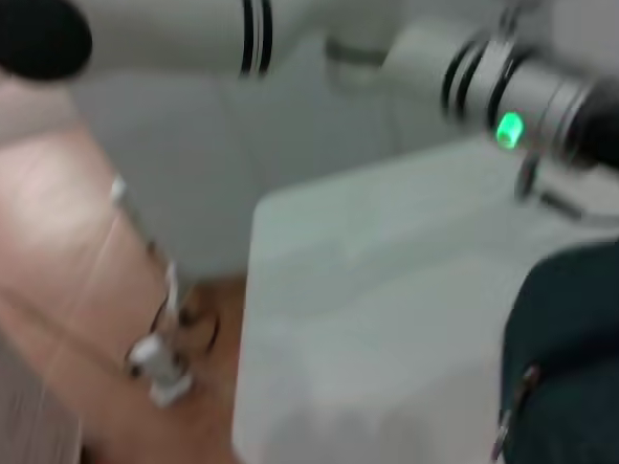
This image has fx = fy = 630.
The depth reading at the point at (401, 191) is 75.7 cm.
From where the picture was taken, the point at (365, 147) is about 146.7 cm away.
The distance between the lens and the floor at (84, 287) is 231.0 cm.
